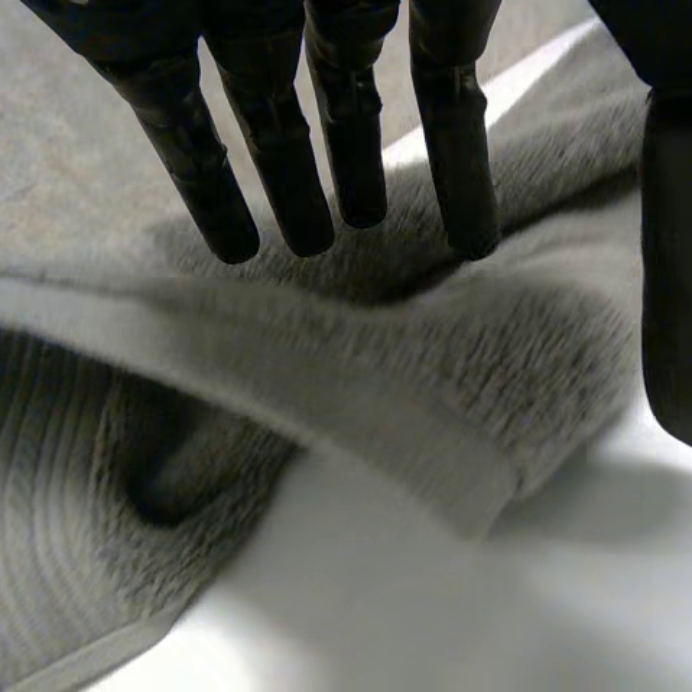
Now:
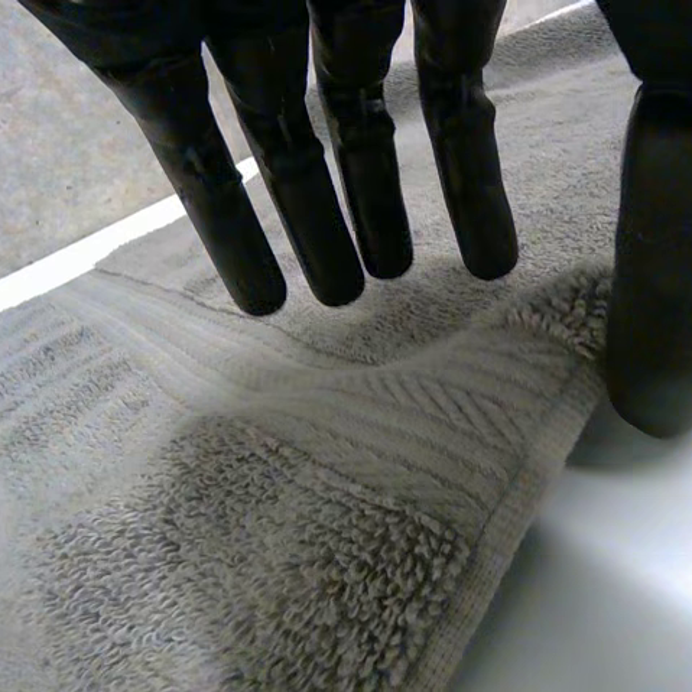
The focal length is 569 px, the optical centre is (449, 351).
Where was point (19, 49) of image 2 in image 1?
[32, 145]
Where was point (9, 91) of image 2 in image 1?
[24, 189]
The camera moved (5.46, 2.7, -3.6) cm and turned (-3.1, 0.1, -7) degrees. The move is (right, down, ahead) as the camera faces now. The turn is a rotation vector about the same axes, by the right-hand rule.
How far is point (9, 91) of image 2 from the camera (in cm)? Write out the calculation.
Match in image 1: (24, 189)
Lens distortion: small
Corrected for the turn = (24, 189) rotated by (3.1, -0.1, 7) degrees = (39, 103)
Disparity in x = 39 - 9 = 30 px
Pixels from centre = 39 - 449 = -410 px
Depth = (focal length × move right - pixels from centre × move ahead) / disparity = (569 × 5.46 - (-410) × (-3.6)) / 30 = (3106.74 - 1476) / 30 = 1630.74 / 30 = 54.4 cm
